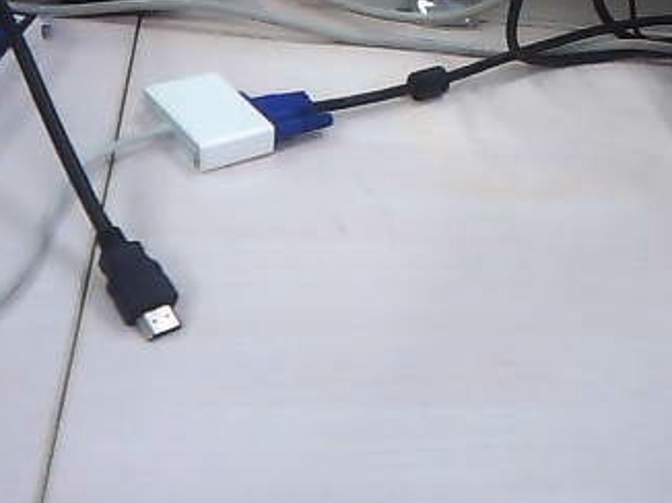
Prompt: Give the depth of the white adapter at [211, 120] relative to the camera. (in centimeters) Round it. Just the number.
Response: 44

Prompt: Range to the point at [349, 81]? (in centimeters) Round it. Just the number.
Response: 52

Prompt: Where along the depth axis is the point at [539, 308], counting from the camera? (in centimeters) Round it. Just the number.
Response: 38

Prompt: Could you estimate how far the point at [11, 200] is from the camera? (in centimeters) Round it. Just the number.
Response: 40

